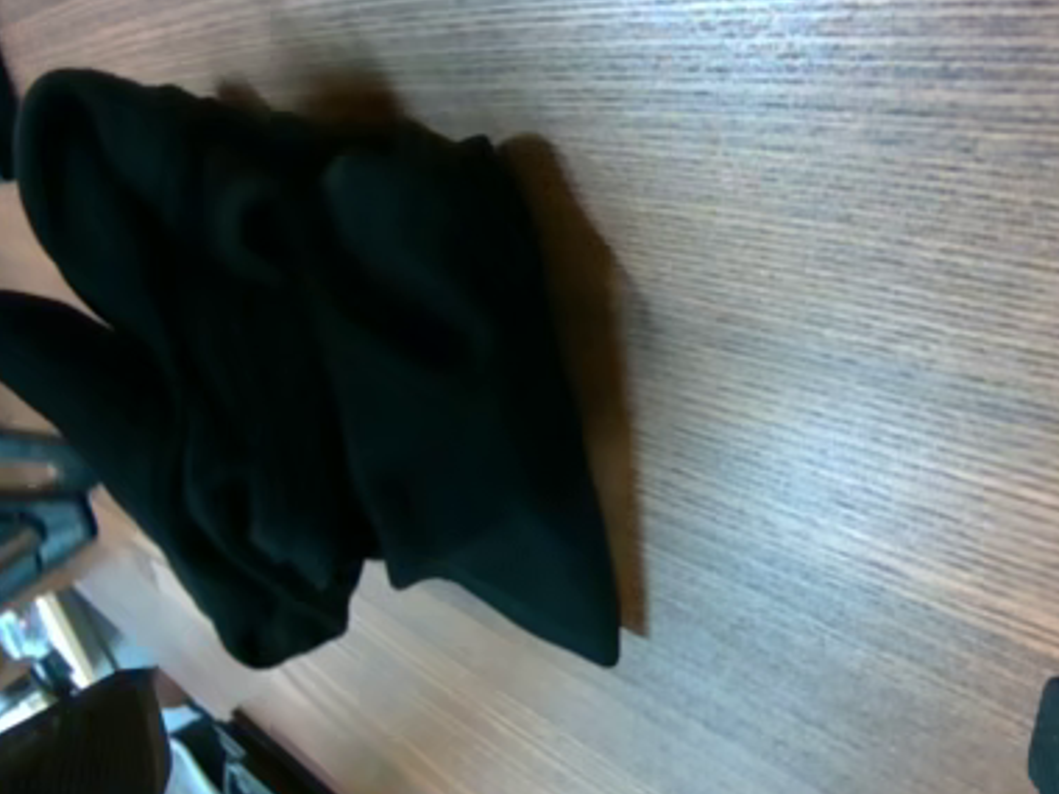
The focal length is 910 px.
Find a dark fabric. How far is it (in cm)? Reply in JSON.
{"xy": [313, 408], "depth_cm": 24.3}
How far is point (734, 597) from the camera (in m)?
0.243
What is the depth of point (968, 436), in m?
0.176
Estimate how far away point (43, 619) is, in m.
1.803
